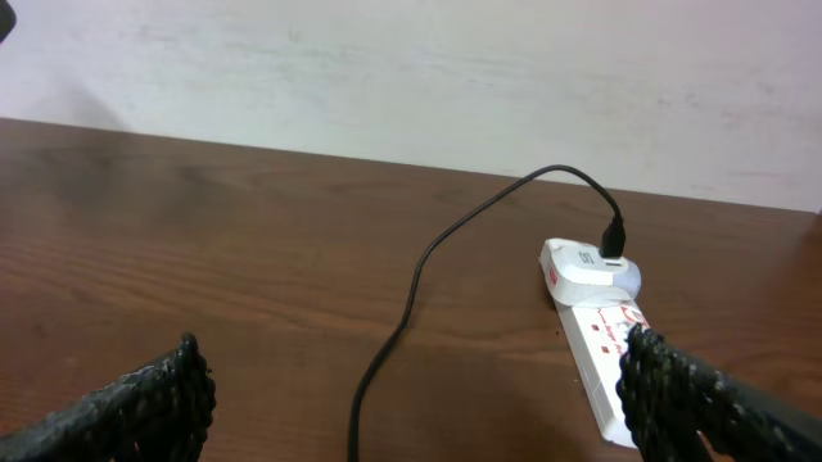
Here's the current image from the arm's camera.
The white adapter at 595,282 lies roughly 27 cm from the fingertips.
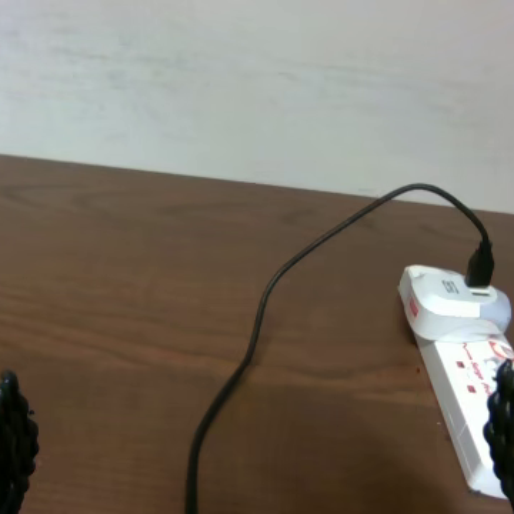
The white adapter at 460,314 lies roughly 27 cm from the fingertips.
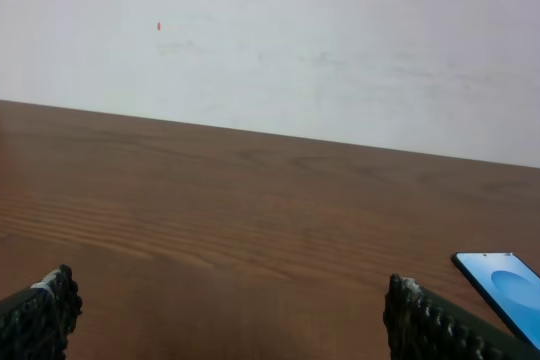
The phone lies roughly 37 cm from the fingertips.
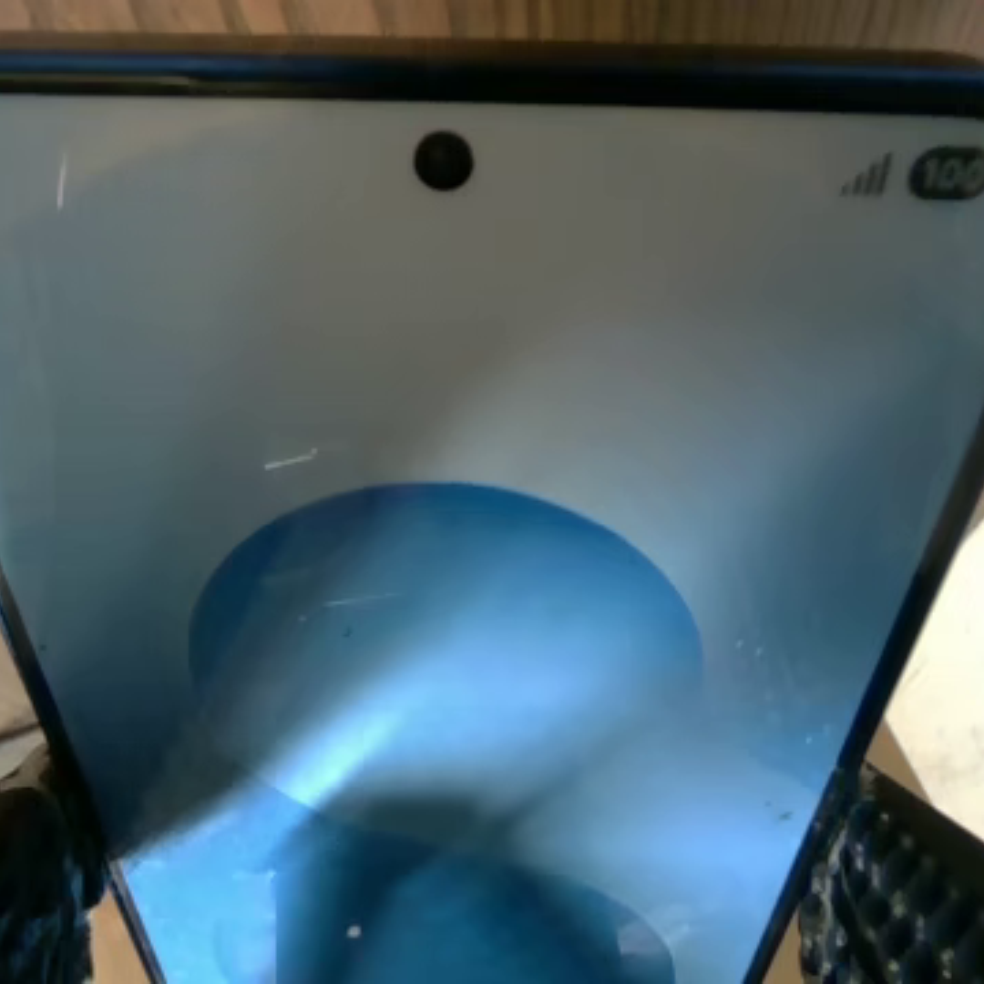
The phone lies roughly 5 cm from the fingertips.
